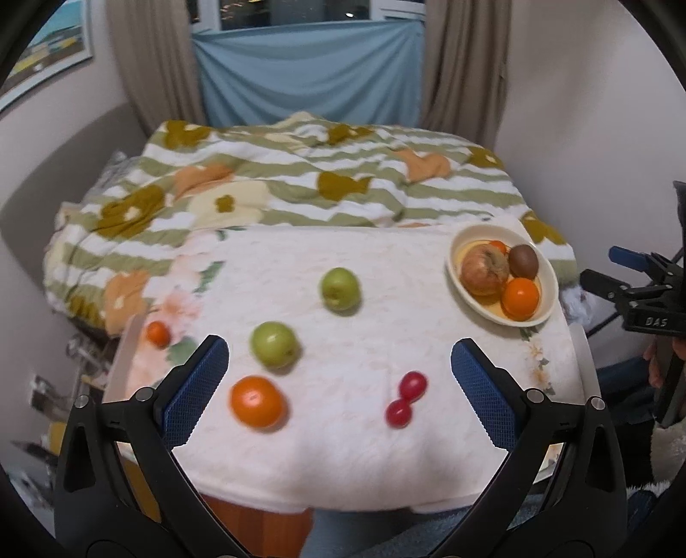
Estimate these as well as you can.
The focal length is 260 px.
Tell me the distance between the camera and the white floral cloth at x=343, y=455.
22.2 cm.

Check if the green striped quilt at x=300, y=180 is closer to camera than the spot at pixel x=197, y=467. Yes or no?
No.

Find the distance between the spot at pixel x=156, y=175 and the camera.
86.9 cm.

Which has the lower depth value, the spot at pixel x=296, y=143 or the spot at pixel x=346, y=120?
The spot at pixel x=296, y=143.

